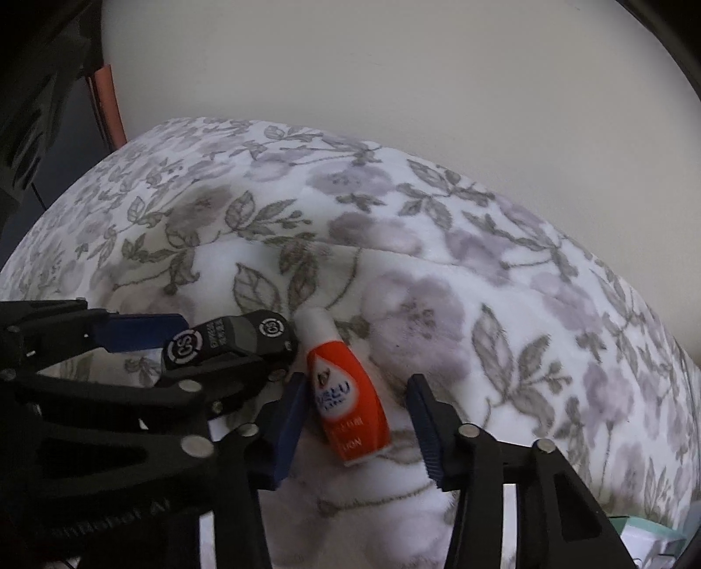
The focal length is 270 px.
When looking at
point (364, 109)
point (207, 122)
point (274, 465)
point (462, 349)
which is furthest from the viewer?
point (207, 122)

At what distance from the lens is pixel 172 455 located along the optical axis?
0.133ft

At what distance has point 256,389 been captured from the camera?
115 millimetres

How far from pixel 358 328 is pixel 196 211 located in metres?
0.178

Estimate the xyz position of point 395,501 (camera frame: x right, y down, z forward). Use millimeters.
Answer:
(18, 86, 97)

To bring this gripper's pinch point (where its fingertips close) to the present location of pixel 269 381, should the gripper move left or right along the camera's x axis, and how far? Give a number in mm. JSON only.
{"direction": "left", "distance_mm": 42}

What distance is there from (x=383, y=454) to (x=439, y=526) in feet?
0.153

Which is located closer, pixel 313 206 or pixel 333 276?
pixel 333 276

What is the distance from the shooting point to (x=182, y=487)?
3.9 centimetres

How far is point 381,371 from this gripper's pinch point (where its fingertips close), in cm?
1.3

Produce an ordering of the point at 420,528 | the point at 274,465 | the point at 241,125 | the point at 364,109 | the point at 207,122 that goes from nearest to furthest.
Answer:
the point at 274,465, the point at 420,528, the point at 364,109, the point at 241,125, the point at 207,122

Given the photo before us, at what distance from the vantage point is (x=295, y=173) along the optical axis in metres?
0.225

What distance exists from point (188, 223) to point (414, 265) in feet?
0.603

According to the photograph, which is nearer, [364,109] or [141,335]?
[141,335]

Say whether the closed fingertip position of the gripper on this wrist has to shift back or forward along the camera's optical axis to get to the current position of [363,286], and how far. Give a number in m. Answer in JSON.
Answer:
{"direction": "forward", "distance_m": 0.027}

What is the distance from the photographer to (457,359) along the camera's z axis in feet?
0.441

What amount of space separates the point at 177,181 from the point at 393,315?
276 mm

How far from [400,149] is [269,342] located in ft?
0.868

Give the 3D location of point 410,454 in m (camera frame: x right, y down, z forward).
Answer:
(0.025, 0.066, 0.109)

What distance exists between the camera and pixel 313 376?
0.114 metres

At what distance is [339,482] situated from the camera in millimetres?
101

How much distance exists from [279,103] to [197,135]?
0.141m

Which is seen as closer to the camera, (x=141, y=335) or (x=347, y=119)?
(x=141, y=335)

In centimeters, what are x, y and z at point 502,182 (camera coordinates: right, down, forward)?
(15.2, -13.1, 22.8)

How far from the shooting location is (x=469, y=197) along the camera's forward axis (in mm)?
218

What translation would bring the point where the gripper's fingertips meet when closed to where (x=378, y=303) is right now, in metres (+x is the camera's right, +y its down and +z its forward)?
(0.012, -0.039, 0.022)

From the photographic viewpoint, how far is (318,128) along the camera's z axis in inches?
11.94
